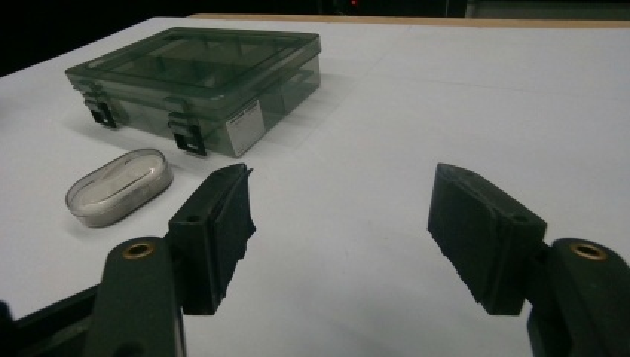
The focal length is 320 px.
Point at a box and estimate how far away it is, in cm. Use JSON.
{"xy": [198, 103], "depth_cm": 21.2}
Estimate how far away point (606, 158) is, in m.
0.192
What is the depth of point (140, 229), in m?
0.194
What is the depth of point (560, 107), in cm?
23.7
